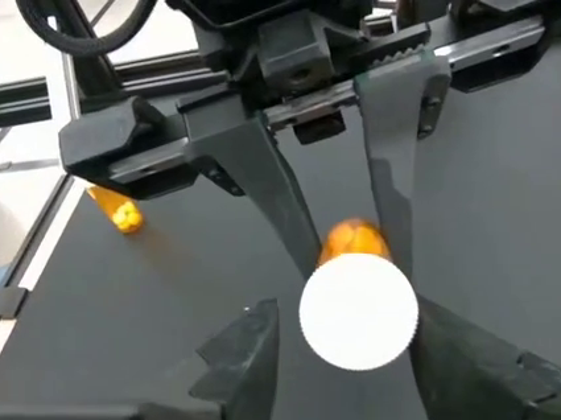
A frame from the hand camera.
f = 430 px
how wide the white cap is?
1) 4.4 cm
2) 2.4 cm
2)
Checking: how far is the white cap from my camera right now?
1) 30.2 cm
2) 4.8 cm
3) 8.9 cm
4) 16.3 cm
3)
